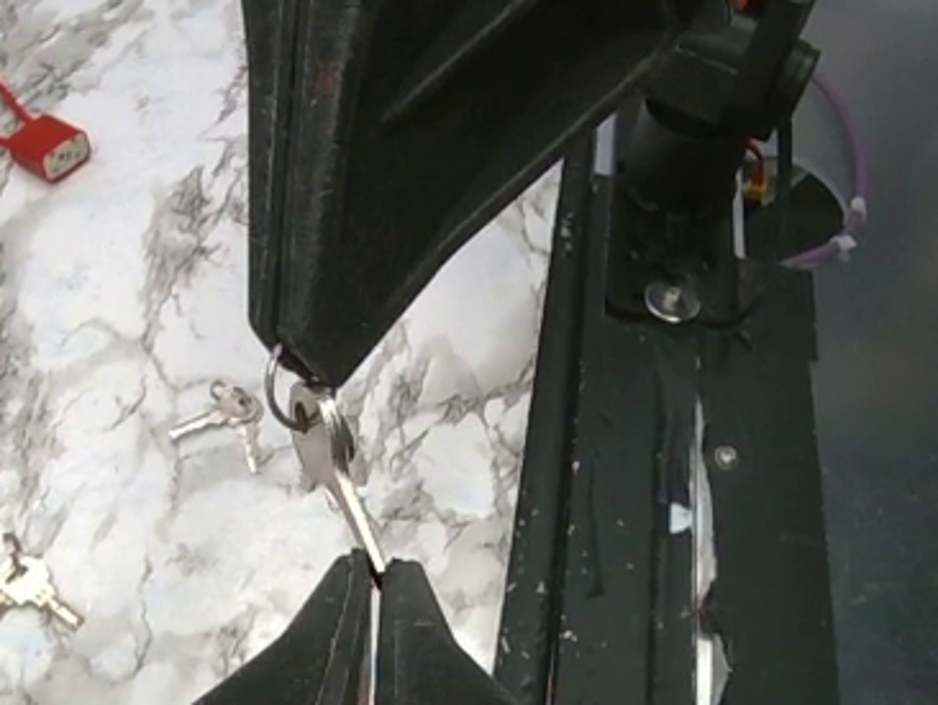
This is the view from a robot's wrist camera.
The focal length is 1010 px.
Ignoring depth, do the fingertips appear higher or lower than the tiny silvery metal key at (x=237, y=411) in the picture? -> lower
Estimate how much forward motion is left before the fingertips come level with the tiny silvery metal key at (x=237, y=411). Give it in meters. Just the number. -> 0.253
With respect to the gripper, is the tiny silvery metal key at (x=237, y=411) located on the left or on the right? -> left
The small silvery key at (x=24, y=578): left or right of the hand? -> left
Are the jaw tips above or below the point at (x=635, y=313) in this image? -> below
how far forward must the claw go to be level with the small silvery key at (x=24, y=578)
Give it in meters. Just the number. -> 0.160
